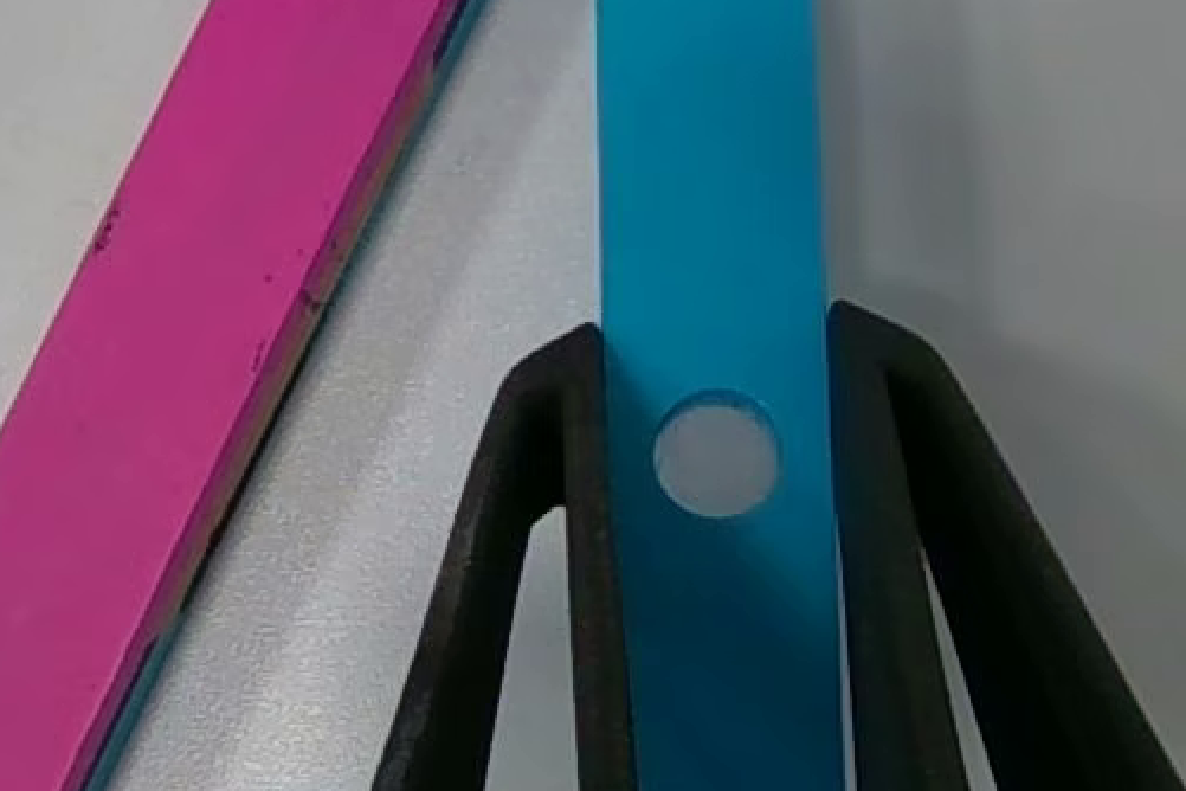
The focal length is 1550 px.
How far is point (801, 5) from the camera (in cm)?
12.7
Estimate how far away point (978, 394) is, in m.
0.137
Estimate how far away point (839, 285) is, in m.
0.139
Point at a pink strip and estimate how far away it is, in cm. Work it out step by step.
Pixel: (254, 178)
Opposite edges: (81, 267), (292, 370)
Apparent span = sqrt((292 - 81)**2 + (370 - 267)**2) = 235 px
True span ~ 2.1 cm
Depth = focal length * true span / apparent span = 1550 * 2.1 / 235 = 13.9 cm
